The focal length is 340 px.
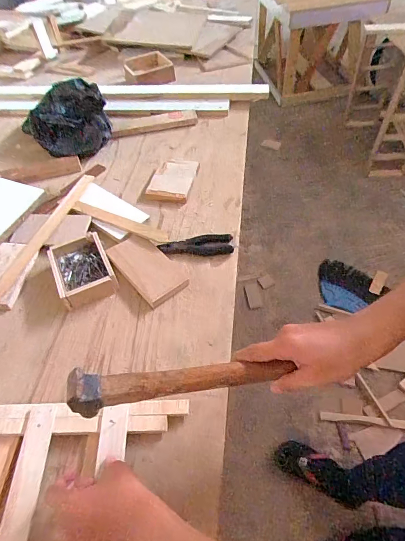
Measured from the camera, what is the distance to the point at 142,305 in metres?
0.60

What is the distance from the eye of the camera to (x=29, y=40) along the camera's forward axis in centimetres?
129.0

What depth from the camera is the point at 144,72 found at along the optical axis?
3.760 feet

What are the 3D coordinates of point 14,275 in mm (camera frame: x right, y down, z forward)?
(-359, 9, 652)

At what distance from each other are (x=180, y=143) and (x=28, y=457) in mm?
782

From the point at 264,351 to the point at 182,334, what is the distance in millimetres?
219

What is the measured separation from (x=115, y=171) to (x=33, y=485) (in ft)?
2.20

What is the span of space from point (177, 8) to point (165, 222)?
1.42 metres

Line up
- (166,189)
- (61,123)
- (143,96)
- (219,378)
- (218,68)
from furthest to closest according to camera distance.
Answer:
(218,68), (143,96), (61,123), (166,189), (219,378)

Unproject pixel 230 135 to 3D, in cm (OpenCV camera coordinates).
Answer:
(7.9, -37.5, 94.7)

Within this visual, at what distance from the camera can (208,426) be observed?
1.561ft

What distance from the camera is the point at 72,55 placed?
4.375 feet

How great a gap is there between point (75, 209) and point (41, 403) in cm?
40.5

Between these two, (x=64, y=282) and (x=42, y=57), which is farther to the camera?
(x=42, y=57)

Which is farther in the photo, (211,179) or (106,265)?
(211,179)

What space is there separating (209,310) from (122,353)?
161 millimetres

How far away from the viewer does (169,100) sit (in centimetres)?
102.3

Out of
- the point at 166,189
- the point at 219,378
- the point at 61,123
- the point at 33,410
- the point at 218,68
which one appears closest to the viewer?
the point at 219,378

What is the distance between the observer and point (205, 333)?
568 millimetres

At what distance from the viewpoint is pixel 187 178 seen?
2.606 ft

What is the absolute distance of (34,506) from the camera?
0.41 metres

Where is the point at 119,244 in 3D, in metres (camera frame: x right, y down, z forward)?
(-0.164, -0.050, 0.673)

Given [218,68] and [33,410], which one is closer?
[33,410]
